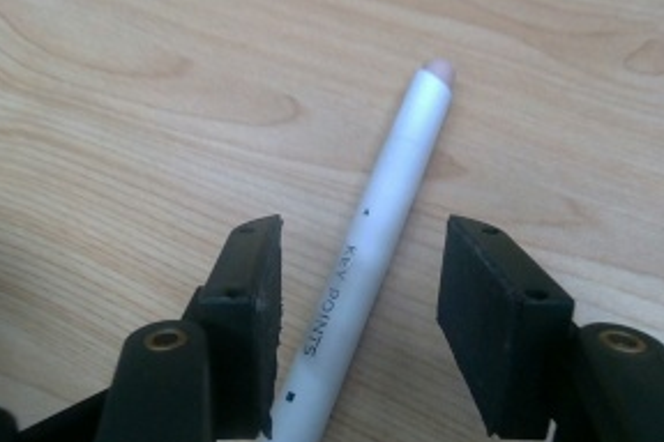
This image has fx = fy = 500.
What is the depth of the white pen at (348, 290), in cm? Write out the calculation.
Real size ≈ 1.1 cm
Endpoints: (331, 283), (374, 301)
Size in pixels = √((374 - 331)² + (301 - 283)²) = 47 px
Depth = focal length × real size / size in pixels = 500 × 1.1 / 47 = 11.7 cm
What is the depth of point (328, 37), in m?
0.162
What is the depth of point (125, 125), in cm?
15.6
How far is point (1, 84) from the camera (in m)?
0.167
